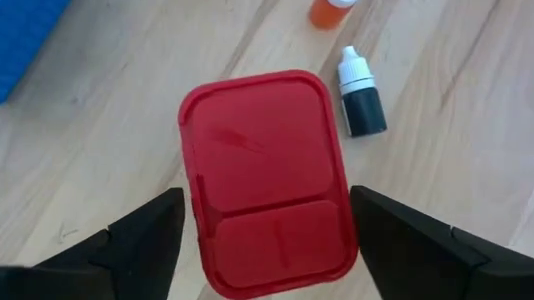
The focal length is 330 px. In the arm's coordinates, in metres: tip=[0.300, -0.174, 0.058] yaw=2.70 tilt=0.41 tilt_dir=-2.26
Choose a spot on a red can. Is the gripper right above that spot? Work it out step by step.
Red can: pixel (268, 183)
Where the gripper would land: (264, 197)
Offset right in the image ≈ -0.002 m
Offset up in the image ≈ 0.007 m
Image right, in the arm's axes = (cos(yaw), sin(yaw)) = (cos(2.70), sin(2.70)) = (-0.904, 0.427)
Image up, in the arm's axes = (-sin(yaw), cos(yaw)) = (-0.427, -0.904)
Move = offset right * image right + offset up * image up = -0.002 * (-0.904, 0.427) + 0.007 * (-0.427, -0.904) = (-0.001, -0.007) m
Goal = tip + move = (0.300, -0.174) + (-0.001, -0.007) = (0.299, -0.181) m
Distance to move = sqrt((-0.001)^2 + (-0.007)^2) = 0.007 m
Lined up (within 0.02 m)? 0.007 < 0.02, so yes
